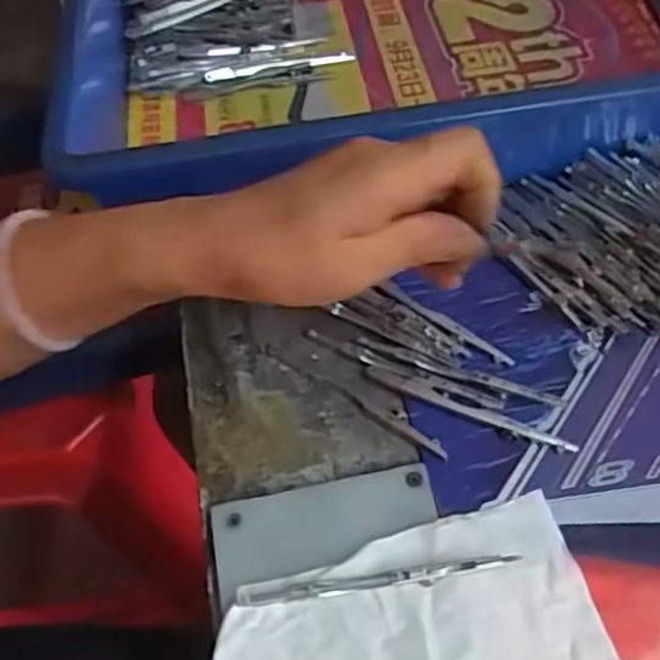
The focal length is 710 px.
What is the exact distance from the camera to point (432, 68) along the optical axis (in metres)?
0.481

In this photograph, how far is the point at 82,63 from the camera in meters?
0.478

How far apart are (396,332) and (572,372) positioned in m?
0.089

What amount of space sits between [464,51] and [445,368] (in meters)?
0.261

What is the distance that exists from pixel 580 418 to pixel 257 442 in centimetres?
15.2

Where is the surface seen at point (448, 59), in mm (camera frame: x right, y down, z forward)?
(83, -190, 476)

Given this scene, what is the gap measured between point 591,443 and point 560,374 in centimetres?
3.7

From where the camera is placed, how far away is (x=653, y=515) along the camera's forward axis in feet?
1.004

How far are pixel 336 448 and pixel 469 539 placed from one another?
7.2cm

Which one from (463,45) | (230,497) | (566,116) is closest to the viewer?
(230,497)

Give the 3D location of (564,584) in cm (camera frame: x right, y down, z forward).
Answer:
(9.5, 10.1, 29.0)

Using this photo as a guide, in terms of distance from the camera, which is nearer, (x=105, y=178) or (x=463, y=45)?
(x=105, y=178)

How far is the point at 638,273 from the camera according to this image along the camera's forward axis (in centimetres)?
35.7

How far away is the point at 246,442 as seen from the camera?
1.119ft

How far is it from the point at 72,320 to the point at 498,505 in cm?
20.4

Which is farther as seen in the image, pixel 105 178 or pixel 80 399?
pixel 80 399

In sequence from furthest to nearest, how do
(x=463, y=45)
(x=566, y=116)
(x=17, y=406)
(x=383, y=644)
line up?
(x=17, y=406)
(x=463, y=45)
(x=566, y=116)
(x=383, y=644)

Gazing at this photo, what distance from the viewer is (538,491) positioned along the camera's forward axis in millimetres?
313

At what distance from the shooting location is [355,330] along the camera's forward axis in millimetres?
364

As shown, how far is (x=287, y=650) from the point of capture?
28.4cm

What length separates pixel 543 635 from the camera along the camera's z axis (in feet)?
0.920

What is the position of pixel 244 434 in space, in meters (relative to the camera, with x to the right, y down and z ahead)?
(-0.040, 0.048, 0.344)

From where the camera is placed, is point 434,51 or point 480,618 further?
point 434,51
